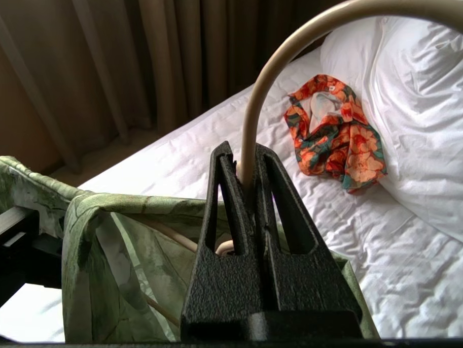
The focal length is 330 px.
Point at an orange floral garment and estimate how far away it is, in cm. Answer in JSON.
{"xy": [335, 129], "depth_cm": 93.4}
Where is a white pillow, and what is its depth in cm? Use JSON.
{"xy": [453, 134], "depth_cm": 77.8}
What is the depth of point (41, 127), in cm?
176.3
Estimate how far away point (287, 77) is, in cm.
125.6
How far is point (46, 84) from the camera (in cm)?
162.7
